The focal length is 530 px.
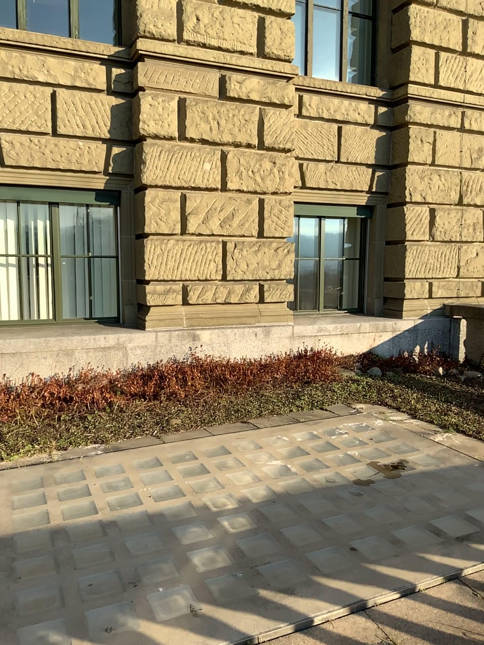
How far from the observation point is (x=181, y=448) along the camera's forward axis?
3.88 metres

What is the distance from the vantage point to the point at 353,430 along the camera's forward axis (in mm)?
4180

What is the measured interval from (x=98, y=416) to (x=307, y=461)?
76.7 inches

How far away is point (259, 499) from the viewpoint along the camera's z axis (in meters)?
3.01

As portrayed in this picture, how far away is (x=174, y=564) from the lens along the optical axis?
7.85ft

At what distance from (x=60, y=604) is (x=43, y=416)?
2.52 m

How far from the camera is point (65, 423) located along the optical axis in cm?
435

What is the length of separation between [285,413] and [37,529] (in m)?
2.46

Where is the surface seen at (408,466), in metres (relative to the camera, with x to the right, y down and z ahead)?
(1.09, 0.98, 3.47)

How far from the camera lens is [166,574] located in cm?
231

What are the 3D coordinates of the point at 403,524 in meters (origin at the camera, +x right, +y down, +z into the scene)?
(0.83, 1.07, 2.73)

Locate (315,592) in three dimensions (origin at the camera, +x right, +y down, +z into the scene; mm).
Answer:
(303, 1131, 2184)

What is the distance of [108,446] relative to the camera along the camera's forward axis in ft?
13.0

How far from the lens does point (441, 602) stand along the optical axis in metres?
2.15

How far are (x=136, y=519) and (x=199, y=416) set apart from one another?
1878mm

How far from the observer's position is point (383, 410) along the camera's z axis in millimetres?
4754

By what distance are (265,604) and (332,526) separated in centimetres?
70
